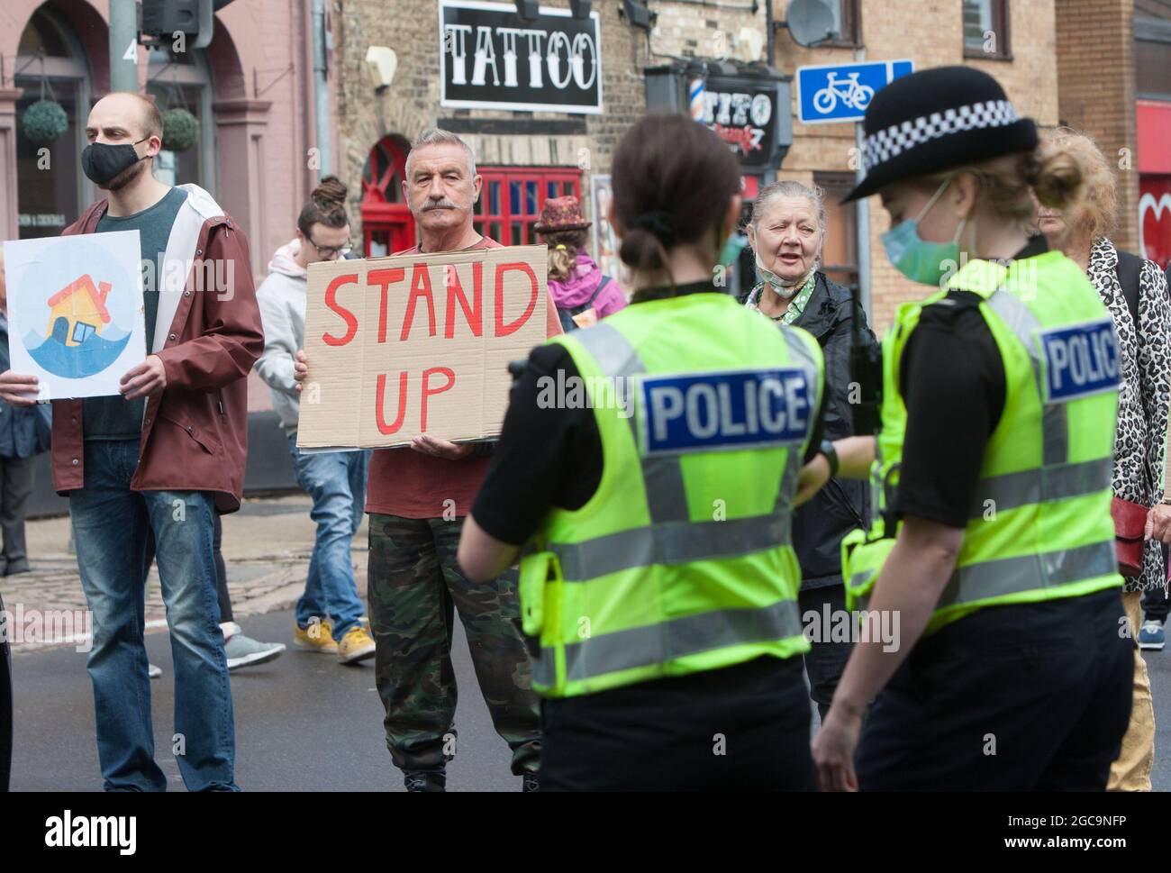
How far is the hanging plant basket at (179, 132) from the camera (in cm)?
1542.2
